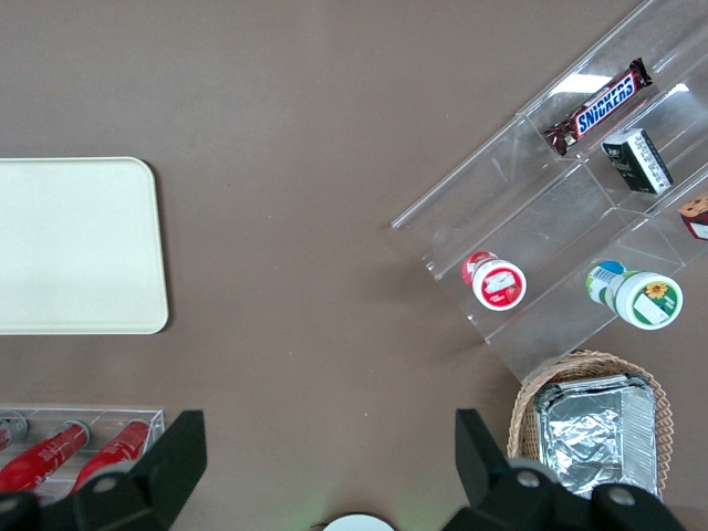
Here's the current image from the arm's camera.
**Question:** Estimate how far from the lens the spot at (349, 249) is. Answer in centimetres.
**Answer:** 61.0cm

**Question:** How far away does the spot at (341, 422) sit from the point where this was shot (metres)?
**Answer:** 0.665m

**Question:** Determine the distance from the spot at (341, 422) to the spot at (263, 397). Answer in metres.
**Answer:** 0.122m

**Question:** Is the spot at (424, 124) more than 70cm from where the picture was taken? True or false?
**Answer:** False

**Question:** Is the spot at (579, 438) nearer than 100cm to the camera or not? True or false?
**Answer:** True

